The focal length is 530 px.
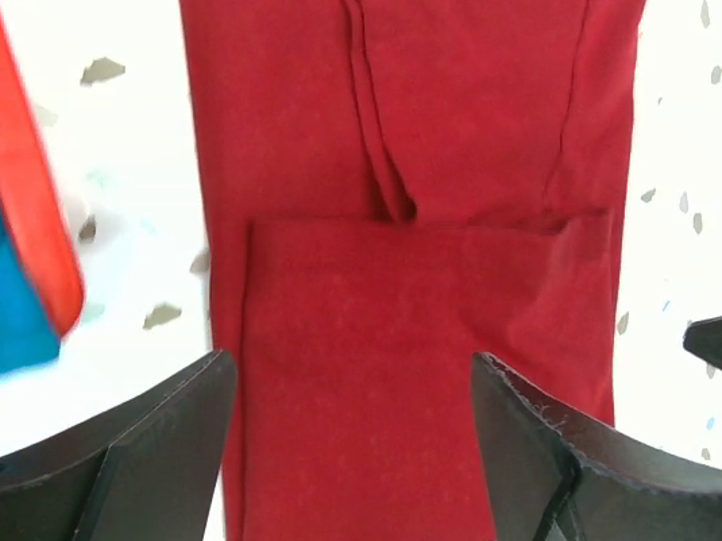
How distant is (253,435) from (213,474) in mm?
130

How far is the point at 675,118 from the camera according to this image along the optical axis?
370 mm

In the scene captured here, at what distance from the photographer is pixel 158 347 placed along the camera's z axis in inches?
9.46

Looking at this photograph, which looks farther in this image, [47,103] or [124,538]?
[47,103]

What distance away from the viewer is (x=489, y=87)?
295 mm

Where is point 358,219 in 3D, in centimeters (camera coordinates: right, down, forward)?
(-0.1, -2.6, 26.9)

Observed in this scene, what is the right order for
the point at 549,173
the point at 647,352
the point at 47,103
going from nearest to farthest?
the point at 47,103 < the point at 549,173 < the point at 647,352

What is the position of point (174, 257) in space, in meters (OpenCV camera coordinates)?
(-0.084, -0.006, 0.240)

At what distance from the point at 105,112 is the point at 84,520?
196 millimetres

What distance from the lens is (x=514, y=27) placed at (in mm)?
301

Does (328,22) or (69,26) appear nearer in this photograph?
(69,26)

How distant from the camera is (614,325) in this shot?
0.35 metres

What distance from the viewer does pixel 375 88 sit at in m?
0.27

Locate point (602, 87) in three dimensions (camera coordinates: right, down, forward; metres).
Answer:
(0.155, -0.118, 0.331)

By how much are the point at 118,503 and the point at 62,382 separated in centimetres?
17.1

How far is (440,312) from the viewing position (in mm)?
291

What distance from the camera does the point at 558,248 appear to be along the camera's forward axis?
12.14 inches

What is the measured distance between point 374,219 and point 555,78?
0.15 metres

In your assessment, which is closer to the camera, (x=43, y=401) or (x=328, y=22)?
(x=43, y=401)

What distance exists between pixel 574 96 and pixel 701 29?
5.72 inches

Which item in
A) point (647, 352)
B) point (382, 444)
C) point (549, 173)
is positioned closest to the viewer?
point (382, 444)

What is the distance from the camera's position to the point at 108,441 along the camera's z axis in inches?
3.31

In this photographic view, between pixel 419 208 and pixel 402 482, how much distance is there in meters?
0.15
